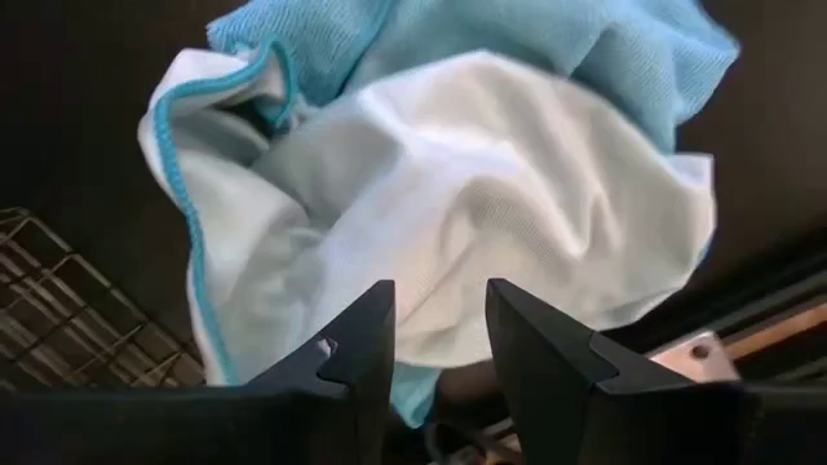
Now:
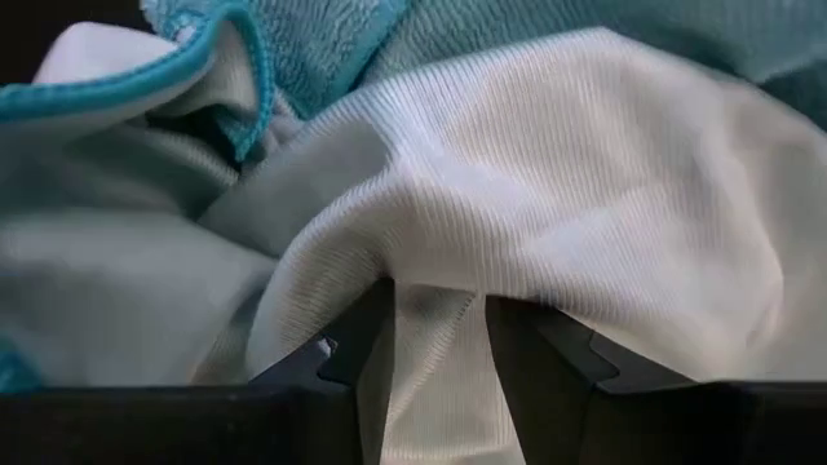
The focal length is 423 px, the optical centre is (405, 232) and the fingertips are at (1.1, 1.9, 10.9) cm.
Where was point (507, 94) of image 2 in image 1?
[437, 91]
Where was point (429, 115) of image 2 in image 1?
[396, 106]
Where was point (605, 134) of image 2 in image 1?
[491, 111]
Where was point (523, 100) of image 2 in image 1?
[446, 94]
